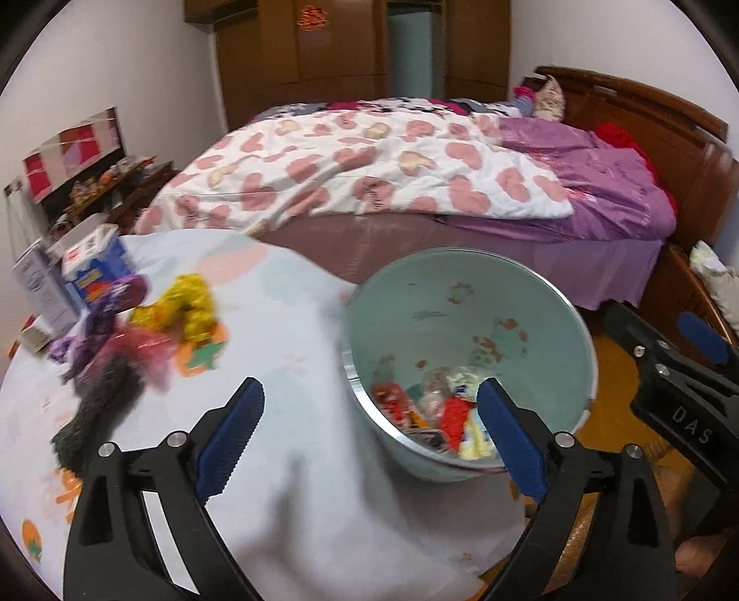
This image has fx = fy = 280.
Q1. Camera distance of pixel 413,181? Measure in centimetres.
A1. 67.2 cm

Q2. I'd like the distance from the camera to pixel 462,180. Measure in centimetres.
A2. 66.8 cm

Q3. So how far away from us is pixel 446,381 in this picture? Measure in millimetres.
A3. 367 mm

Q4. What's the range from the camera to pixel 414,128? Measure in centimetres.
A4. 92.8 cm

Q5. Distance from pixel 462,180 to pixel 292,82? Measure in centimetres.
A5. 290.2 cm

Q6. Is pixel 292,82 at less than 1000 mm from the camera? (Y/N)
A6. N

